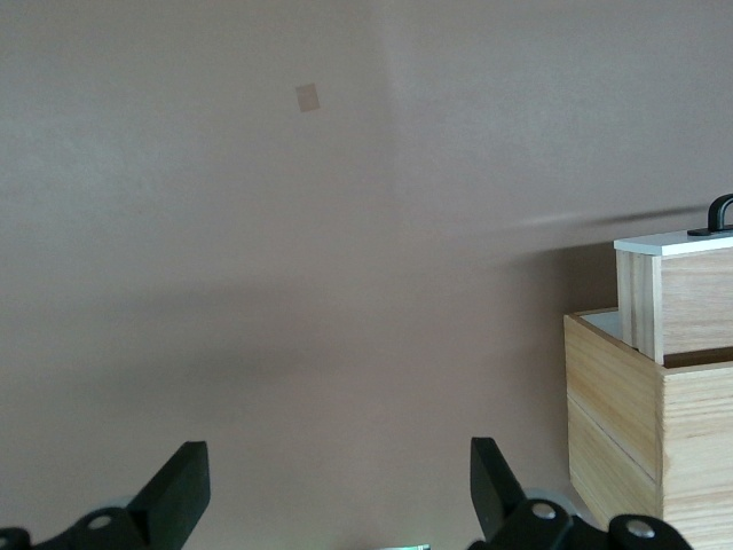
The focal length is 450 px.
What side-to-side motion aligns the claw with the handle located at (716, 212)?
a) 0.330 m to the right b) 0.330 m to the left
a

What is the projected distance from the fingertips to the handle located at (716, 212) along the approach direction?
a) 0.253 m b) 0.538 m
a

how far is the handle located at (716, 212) off the gripper line vertically in the hand cam
a) 0.103 m down b) 0.103 m up
b

